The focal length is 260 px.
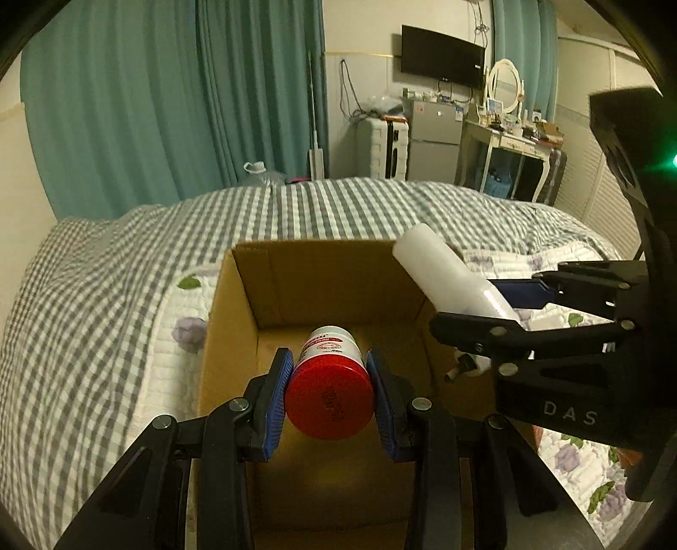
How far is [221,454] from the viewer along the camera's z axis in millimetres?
53

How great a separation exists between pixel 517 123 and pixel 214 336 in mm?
2524

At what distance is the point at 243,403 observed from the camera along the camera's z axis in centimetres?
7.7

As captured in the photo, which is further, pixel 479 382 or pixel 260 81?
pixel 260 81

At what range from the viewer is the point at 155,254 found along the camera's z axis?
12.88 inches

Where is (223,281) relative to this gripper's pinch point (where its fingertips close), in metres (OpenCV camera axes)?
(-0.072, -0.041, 0.041)

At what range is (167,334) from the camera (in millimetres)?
241

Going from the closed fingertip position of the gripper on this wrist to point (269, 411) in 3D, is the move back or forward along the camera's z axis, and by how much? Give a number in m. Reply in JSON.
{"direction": "back", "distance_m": 0.056}

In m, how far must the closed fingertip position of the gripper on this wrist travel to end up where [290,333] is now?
0.142

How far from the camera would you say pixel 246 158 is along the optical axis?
6.206ft

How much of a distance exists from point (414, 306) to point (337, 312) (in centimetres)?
7.8

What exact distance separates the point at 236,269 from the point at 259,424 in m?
0.151

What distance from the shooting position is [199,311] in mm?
262

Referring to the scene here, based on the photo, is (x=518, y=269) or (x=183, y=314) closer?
(x=183, y=314)

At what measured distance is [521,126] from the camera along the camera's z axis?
4.548ft

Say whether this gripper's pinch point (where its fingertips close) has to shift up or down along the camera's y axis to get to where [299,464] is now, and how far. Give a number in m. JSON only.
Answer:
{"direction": "down", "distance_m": 0.112}

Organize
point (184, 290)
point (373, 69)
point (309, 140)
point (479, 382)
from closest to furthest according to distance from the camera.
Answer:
point (479, 382) → point (184, 290) → point (373, 69) → point (309, 140)

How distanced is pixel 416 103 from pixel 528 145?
0.993 m

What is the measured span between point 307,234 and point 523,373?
0.327 meters

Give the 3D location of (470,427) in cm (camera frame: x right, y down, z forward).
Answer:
(4.6, 4.4, 6.6)

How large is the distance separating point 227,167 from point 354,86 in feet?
3.952

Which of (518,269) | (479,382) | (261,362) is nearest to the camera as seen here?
(479,382)

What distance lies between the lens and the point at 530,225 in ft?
1.342

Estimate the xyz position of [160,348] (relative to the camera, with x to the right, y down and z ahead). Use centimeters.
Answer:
(-17.5, 6.1, 23.0)

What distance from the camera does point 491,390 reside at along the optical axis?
0.481 ft

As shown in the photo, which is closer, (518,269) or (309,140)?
(518,269)

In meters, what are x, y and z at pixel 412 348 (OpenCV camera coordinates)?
(0.088, 0.060, 0.254)
